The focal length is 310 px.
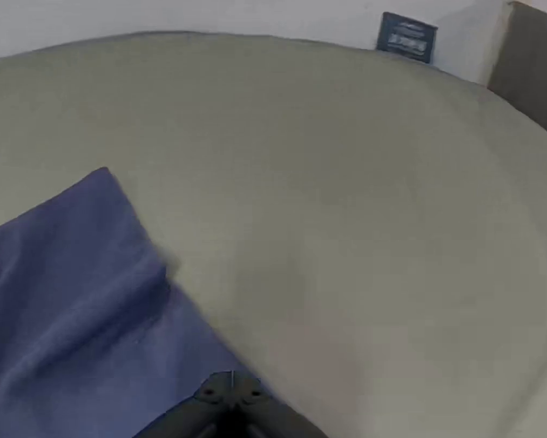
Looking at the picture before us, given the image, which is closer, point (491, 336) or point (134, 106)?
point (491, 336)

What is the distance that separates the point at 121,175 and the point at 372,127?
0.31 m

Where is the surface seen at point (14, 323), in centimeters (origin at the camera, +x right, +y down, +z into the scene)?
(-17.8, 7.1, 15.2)

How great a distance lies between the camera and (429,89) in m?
0.56

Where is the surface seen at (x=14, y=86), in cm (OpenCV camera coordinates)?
(-51.0, -28.5, 43.2)

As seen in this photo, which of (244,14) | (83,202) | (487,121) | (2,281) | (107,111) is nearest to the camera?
(2,281)

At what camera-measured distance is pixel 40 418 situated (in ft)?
0.39

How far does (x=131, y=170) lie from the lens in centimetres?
26.7

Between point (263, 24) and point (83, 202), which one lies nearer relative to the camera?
point (83, 202)

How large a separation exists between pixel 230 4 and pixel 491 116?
0.68 metres

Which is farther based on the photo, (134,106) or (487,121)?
(487,121)

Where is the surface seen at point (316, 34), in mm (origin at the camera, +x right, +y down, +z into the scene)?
(132, -511, 759)

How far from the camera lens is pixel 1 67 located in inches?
21.85

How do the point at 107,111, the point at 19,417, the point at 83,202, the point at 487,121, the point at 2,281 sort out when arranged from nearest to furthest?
the point at 19,417 < the point at 2,281 < the point at 83,202 < the point at 107,111 < the point at 487,121

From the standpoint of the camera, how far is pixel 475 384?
162mm

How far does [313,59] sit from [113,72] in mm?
400

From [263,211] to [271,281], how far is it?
66 millimetres

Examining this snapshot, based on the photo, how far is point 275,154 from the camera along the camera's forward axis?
30.9 centimetres

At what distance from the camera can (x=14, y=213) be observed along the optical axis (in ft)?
0.69

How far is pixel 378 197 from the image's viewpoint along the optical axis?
0.28 metres

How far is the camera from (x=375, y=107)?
434mm

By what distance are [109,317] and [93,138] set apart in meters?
0.23

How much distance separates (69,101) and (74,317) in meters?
0.36
